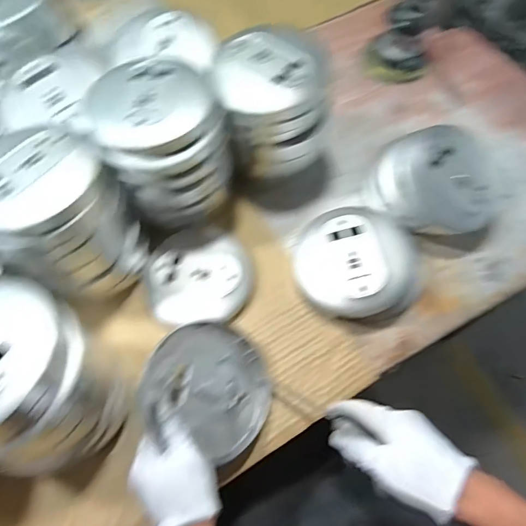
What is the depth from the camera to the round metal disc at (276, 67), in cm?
43.7
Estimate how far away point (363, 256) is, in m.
0.441
